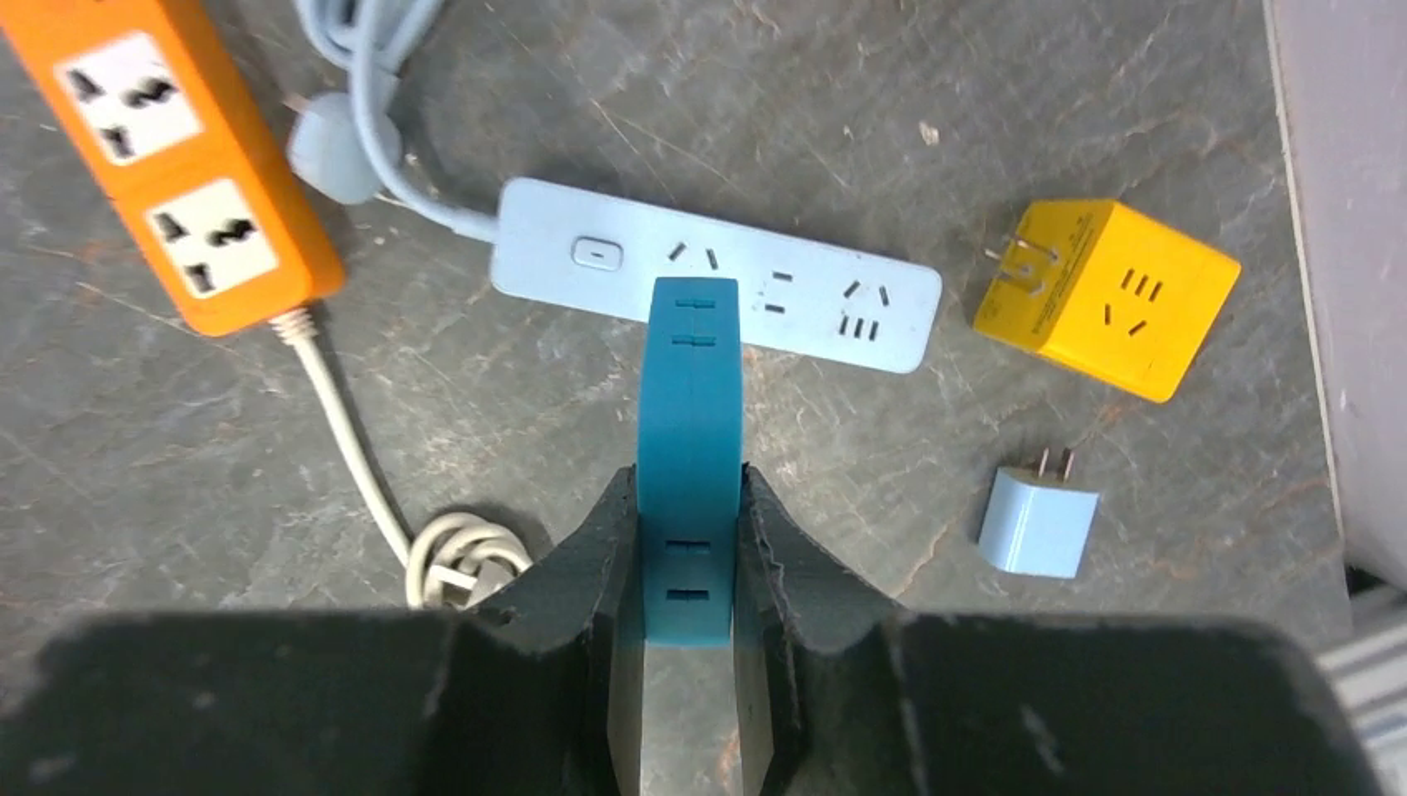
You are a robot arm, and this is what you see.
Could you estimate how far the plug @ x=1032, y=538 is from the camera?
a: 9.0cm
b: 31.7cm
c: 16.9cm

b

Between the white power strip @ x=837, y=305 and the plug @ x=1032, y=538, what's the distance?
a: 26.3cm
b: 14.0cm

b

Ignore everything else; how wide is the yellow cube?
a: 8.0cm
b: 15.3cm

a

